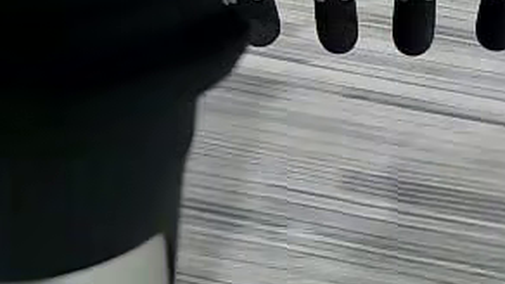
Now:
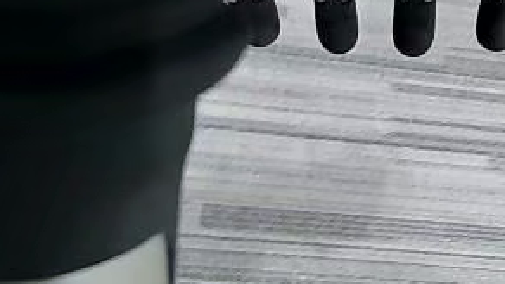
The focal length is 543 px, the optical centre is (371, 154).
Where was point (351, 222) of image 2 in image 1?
[487, 204]
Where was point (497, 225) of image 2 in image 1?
out of view
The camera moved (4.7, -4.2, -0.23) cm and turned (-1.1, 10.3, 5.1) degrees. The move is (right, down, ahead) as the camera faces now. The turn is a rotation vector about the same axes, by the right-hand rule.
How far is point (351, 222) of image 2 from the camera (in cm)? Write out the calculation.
Same point in image 1: (487, 204)
Lens distortion: small
Corrected for the turn = (487, 204) rotated by (1.1, -10.3, -5.1) degrees = (391, 187)
Parallax in x = 391 − 351 = 40 px
Pixels from centre = 391 − 371 = 20 px
Depth = (focal length × move right − pixels from centre × move ahead) ÷ parallax = (543 × 4.7 − 20 × (-0.23)) ÷ 40 = (2552.1 − (-4.6)) ÷ 40 = 2556.7 ÷ 40 = 63.9 cm
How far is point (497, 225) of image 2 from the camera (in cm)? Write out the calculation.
Same point in image 1: out of view, so can't triangulate
Depth ≈ 65.5 cm
